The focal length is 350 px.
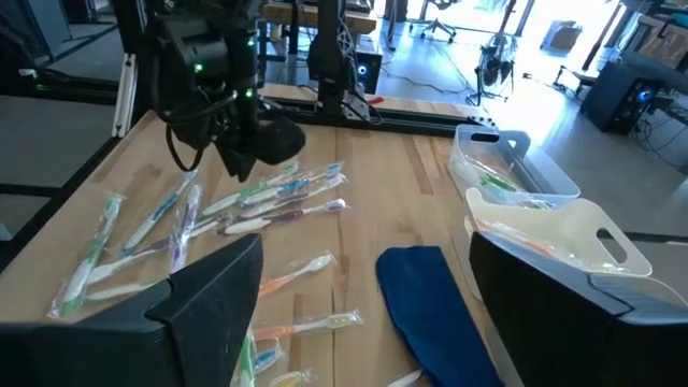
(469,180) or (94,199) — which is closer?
(94,199)

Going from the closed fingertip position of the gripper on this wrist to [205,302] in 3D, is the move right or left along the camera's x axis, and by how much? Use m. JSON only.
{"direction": "left", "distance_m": 0.038}

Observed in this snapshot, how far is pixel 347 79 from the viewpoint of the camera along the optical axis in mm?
676

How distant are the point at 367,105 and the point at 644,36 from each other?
365.8 centimetres

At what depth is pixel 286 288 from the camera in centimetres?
40.8

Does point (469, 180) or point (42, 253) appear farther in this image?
point (469, 180)

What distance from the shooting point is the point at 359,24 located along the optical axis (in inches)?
62.74

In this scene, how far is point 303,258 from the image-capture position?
1.466 ft

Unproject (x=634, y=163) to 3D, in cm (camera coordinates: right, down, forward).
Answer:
(220.0, -19.6, 260.2)

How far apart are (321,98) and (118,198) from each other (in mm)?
407

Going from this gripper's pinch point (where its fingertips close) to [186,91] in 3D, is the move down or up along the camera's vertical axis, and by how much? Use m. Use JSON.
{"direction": "up", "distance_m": 0.112}

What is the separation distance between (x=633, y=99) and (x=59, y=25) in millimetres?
4713

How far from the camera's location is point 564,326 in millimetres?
69

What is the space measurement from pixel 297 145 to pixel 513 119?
298.3cm

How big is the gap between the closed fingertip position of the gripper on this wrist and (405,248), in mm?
383

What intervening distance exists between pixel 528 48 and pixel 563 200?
14.324 ft

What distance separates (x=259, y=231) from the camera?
472mm

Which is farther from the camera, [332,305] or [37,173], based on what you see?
[37,173]

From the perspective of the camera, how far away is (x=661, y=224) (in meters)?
2.044

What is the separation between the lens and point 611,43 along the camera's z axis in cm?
347.1

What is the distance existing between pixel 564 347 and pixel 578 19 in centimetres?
487.3

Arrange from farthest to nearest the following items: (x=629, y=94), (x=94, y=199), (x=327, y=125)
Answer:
(x=629, y=94) → (x=327, y=125) → (x=94, y=199)

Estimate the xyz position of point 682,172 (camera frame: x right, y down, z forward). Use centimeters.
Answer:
(253.2, -12.9, 258.1)

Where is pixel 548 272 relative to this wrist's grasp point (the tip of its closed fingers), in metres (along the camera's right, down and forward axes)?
(0.035, 0.000, -0.033)

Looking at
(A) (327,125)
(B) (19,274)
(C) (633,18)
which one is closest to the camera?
(B) (19,274)

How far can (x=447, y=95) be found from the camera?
3148mm

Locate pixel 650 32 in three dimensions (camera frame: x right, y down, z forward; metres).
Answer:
(2.656, -1.352, 2.982)
